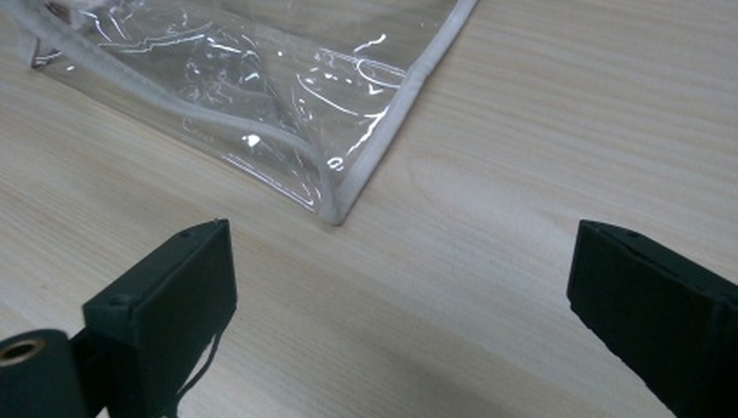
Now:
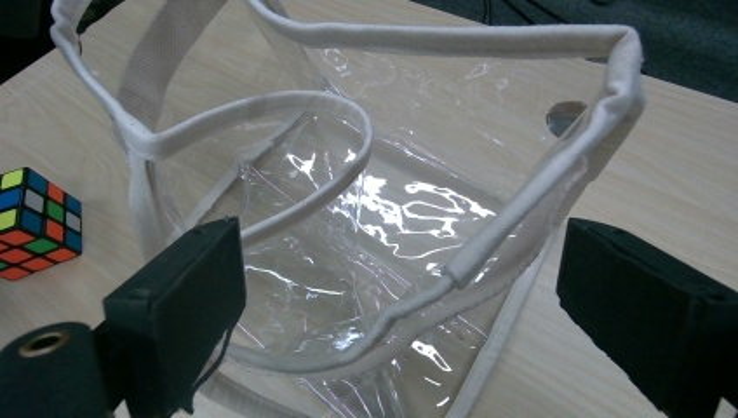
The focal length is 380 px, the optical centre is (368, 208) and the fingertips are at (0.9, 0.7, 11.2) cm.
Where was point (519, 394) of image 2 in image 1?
[448, 126]
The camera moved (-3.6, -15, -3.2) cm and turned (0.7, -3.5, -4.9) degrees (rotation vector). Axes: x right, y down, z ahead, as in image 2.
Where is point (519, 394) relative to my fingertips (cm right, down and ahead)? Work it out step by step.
In image 1: (448, 126)
Lens distortion: small
Without the rotation = (448, 126) rotated by (-0.7, 3.5, 4.9) degrees = (479, 138)
Disparity in y = 138 - 394 = -256 px
Pixels from centre = 138 - 208 = -70 px
Depth = (focal length * move down - pixels from centre * move ahead) / disparity = (380 * (-15) - (-70) * (-3.2)) / (-256) = (-5700 - 224) / (-256) = -5924 / (-256) = 23.1 cm
Right of the camera ~ 9.3 cm
Down from the camera ~ 11.4 cm
Offset = (right, down, depth) - fingertips = (9.3, 11.4, 23.1) - (0.9, 0.7, 11.2) = (8.4, 10.7, 11.9) cm
If I closed now, would that point be between the fingertips? no
